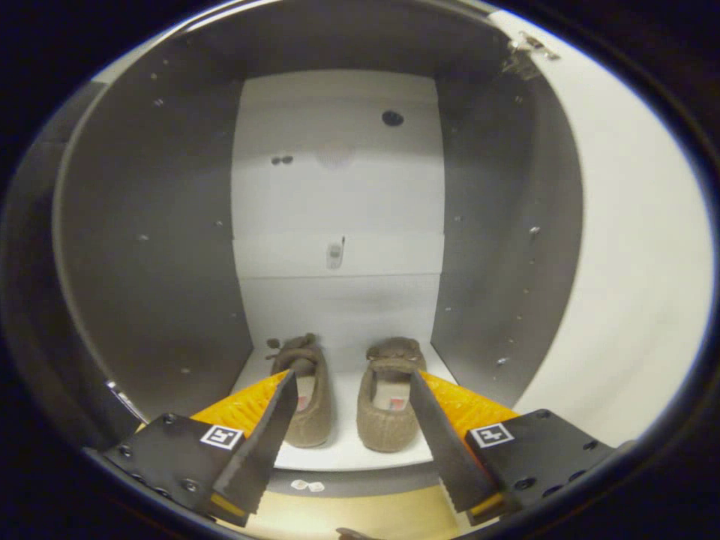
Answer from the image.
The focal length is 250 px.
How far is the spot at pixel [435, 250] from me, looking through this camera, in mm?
393 mm

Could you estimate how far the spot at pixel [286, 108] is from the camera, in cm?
30.6 cm

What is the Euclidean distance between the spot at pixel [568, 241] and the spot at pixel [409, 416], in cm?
22.4 cm

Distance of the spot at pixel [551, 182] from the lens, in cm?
14.2 cm

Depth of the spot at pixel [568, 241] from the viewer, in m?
0.134 m

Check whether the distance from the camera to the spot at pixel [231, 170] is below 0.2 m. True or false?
false

